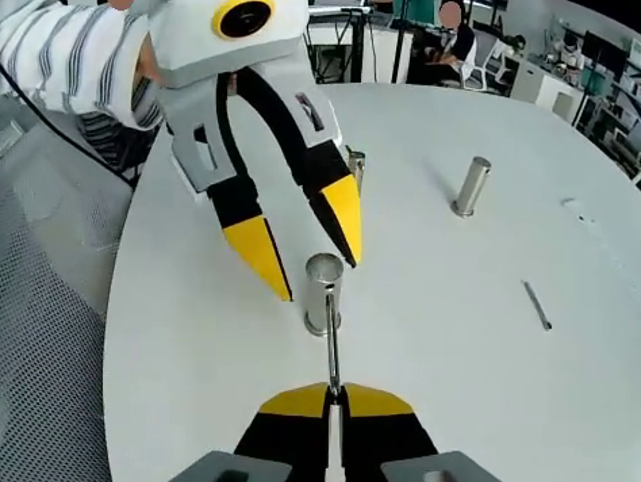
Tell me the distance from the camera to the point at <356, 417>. about 79 mm
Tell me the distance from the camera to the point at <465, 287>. about 217 mm
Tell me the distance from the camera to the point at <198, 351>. about 178 mm
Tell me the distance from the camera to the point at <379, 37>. about 1585 mm
